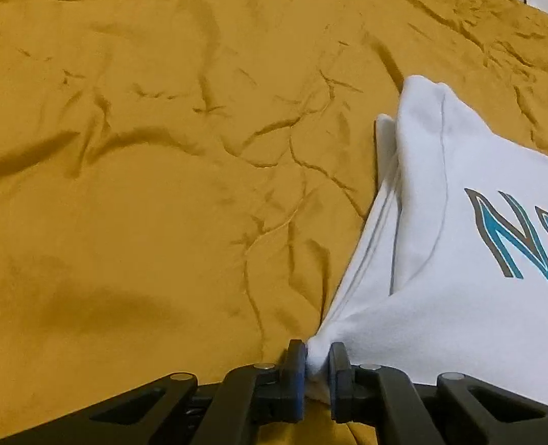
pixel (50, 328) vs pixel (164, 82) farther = Pixel (164, 82)
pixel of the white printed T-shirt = (471, 236)
